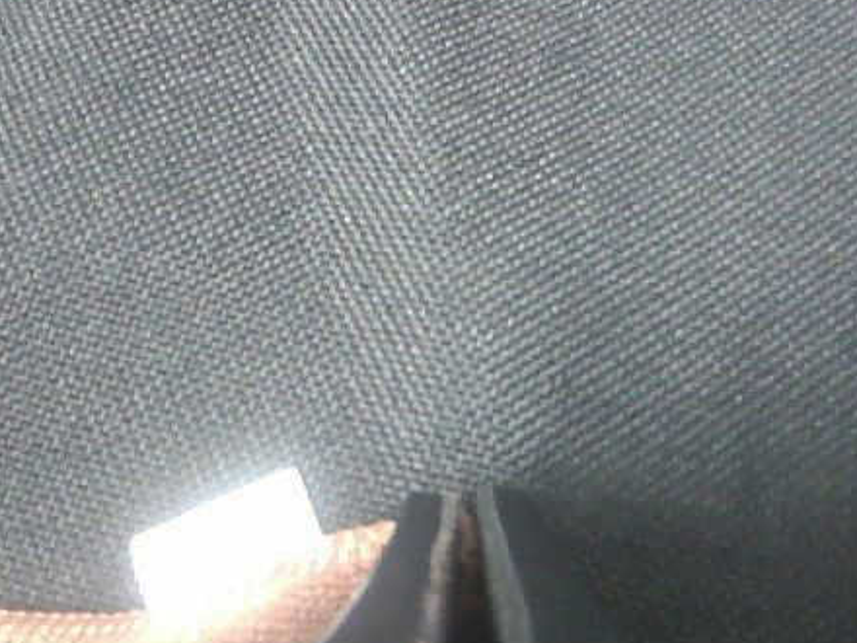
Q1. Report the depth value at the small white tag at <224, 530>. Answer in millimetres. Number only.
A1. 127

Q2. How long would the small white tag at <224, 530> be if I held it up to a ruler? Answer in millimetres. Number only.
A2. 25

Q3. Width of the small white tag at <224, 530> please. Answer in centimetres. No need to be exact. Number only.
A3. 1

